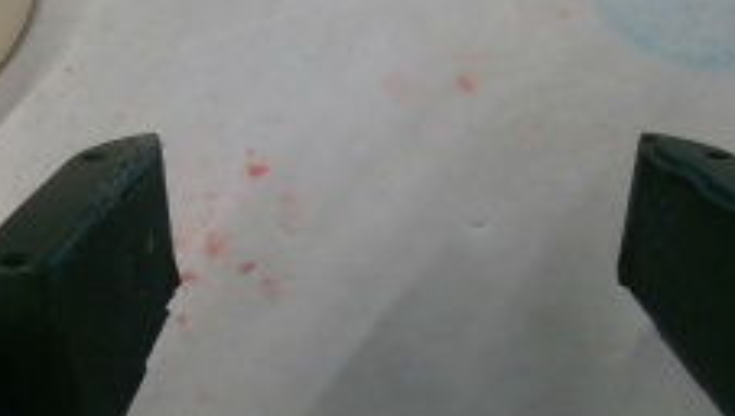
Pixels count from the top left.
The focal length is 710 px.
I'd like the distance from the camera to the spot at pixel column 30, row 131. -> 17.0 cm
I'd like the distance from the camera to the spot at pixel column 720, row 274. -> 8.1 cm
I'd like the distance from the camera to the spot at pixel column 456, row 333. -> 12.2 cm
